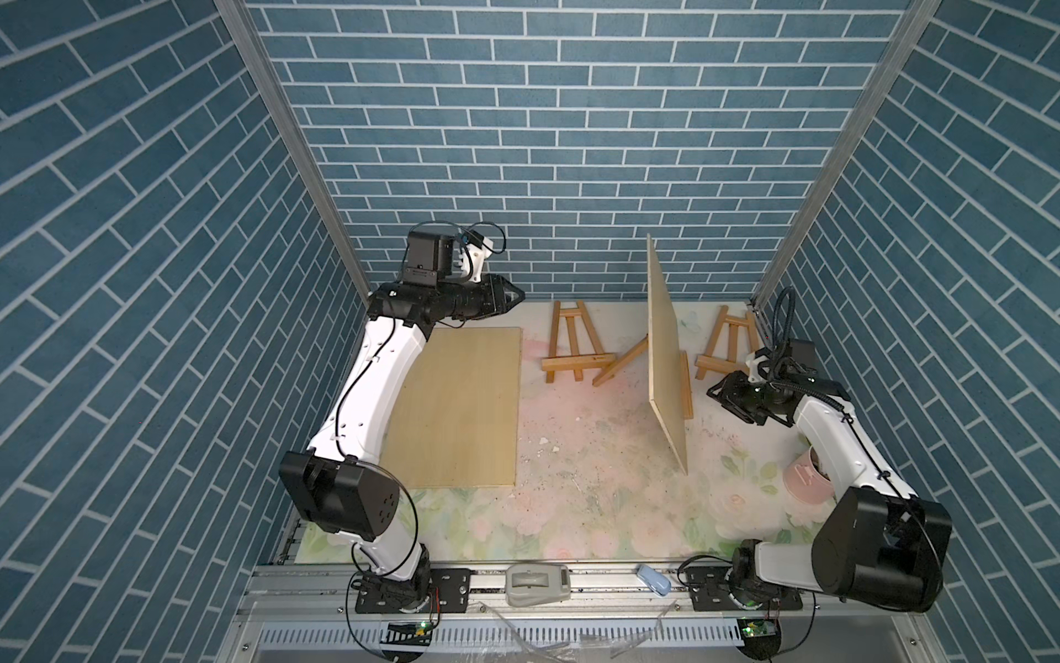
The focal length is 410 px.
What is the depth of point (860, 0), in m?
0.72
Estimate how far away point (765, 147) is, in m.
0.91
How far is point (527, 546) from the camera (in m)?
0.81
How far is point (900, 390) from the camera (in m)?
0.77
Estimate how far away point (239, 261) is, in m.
0.74
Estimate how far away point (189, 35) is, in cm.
63.0
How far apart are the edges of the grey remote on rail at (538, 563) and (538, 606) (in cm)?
7.7
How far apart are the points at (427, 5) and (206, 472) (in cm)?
87.4
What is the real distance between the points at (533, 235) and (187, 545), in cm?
91.3
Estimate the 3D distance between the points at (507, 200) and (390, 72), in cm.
34.7
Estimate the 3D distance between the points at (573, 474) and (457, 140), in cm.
77.6
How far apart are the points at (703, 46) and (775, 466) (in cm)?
87.4
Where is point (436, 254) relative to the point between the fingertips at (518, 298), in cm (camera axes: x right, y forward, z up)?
-10.3, -17.1, 4.7
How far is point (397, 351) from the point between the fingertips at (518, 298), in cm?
30.0
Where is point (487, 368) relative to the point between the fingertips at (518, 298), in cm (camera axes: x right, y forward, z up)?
-10.4, 30.5, -15.3
